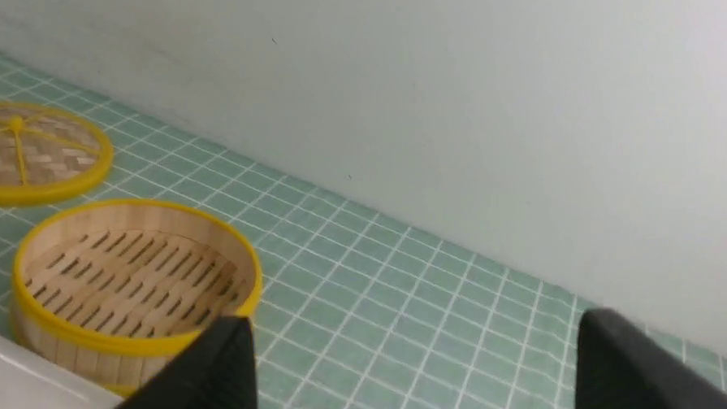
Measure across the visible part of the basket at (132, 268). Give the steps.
Actual span ≈ 23.3 cm
Opposite edges: (24, 346), (223, 222)
Apparent span = √((223 − 24)² + (346 − 222)²) = 234 px
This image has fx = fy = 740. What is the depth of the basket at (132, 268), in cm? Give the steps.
Depth = focal length × actual span / apparent span = 740 × 23.3 / 234 = 73.7 cm
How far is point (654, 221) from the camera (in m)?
0.912
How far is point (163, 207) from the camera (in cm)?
80.3
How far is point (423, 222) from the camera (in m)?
1.027
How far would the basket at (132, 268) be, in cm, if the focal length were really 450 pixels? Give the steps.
Depth = focal length × actual span / apparent span = 450 × 23.3 / 234 = 44.8 cm
